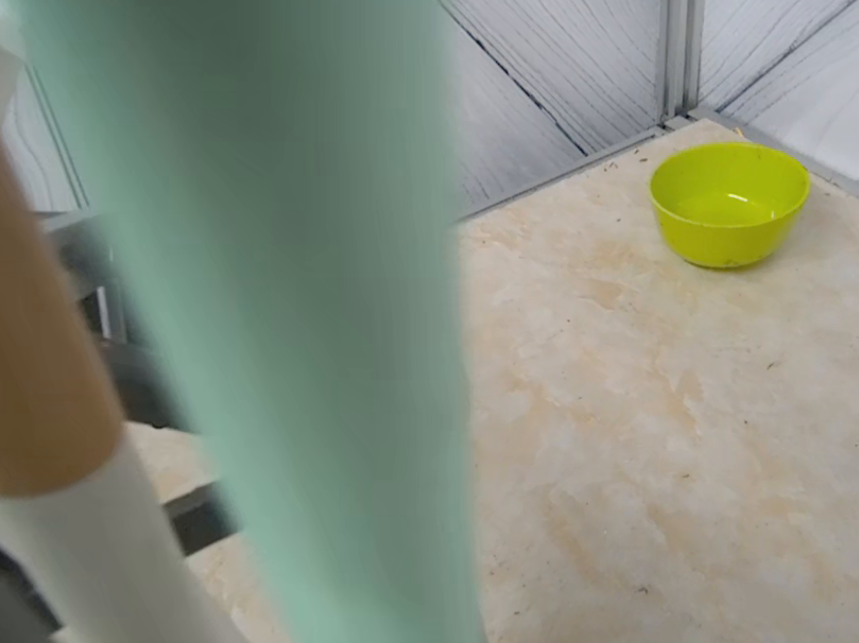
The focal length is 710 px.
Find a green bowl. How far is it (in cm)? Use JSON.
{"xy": [725, 189], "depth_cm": 56.4}
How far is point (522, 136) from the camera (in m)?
0.696
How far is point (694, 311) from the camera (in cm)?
50.9
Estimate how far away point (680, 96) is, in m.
0.713
